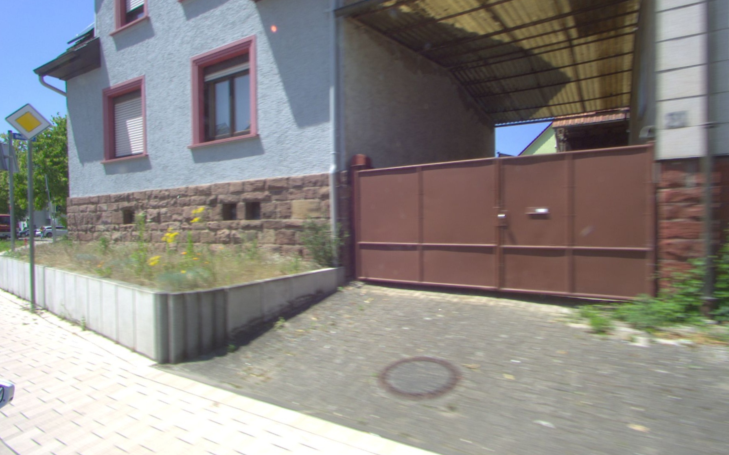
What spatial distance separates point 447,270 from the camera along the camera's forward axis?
17.3ft

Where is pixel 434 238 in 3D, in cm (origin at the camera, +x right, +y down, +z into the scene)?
(95, 14, 539)

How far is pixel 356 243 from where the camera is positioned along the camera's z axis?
615 centimetres

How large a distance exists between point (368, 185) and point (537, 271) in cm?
260

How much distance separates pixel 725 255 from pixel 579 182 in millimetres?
1443

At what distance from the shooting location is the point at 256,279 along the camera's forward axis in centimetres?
506

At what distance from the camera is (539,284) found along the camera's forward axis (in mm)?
4679

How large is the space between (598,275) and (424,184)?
2.31 metres

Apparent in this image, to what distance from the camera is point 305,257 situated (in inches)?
257

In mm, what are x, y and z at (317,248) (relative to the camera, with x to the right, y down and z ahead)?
(-719, 311, 6069)

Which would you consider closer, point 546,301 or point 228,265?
point 546,301

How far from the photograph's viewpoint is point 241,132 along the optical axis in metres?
7.65

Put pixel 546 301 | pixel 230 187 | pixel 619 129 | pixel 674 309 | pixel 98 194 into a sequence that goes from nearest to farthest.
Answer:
pixel 674 309
pixel 546 301
pixel 230 187
pixel 98 194
pixel 619 129

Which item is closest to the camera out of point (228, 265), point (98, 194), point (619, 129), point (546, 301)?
point (546, 301)

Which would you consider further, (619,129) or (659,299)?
(619,129)

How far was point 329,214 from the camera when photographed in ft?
20.4

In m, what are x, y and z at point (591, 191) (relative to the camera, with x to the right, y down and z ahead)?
(2.52, -0.39, 4.40)

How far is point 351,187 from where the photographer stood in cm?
622

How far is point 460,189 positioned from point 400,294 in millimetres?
1589

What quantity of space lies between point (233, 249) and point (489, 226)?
184 inches

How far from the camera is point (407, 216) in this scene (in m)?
5.62

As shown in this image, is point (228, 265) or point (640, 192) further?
point (228, 265)

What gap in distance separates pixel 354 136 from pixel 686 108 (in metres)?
4.17
